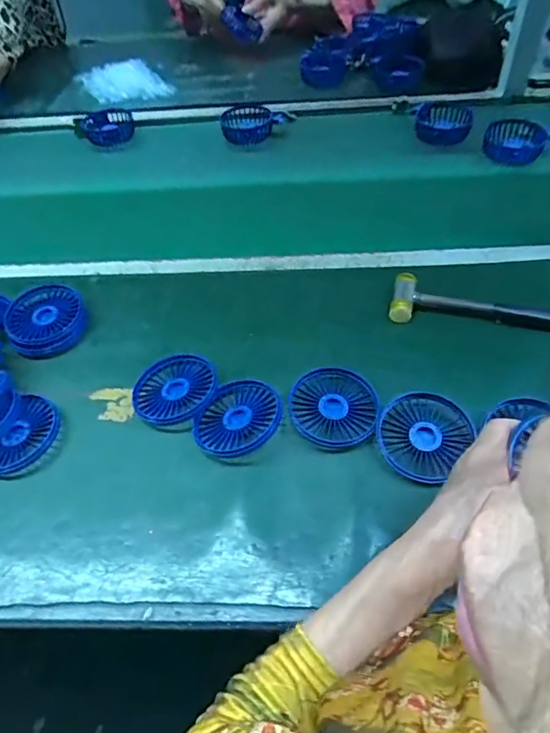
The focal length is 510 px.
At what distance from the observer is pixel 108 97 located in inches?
36.43

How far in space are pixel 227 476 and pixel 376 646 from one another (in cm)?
19.9

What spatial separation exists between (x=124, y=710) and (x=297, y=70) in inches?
48.77

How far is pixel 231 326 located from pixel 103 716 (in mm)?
843

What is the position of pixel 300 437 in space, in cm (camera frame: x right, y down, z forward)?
(2.4, 6.7, 48.0)

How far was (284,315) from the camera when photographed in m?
0.570

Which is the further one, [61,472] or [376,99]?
[376,99]

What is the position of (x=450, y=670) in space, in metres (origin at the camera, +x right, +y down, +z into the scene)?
(0.088, 0.153, 0.256)

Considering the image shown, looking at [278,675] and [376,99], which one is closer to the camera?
[278,675]

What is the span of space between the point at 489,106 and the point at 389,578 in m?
0.861

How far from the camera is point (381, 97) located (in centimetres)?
93.3

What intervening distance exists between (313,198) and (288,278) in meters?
0.247

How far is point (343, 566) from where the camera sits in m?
0.435

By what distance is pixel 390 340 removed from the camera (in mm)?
557

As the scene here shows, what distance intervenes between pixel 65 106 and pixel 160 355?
68.0 cm

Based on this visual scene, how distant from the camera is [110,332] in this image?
0.577 meters

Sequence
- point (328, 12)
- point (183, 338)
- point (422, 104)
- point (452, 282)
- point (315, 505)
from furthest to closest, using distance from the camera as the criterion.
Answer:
1. point (328, 12)
2. point (422, 104)
3. point (452, 282)
4. point (183, 338)
5. point (315, 505)

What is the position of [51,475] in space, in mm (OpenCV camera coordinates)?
(-212, 103, 482)

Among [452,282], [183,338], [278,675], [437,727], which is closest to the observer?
[437,727]

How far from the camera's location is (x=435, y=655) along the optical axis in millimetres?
269

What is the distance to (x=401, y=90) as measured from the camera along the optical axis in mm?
933

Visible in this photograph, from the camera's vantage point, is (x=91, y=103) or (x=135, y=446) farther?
(x=91, y=103)

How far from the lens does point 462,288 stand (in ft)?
2.037
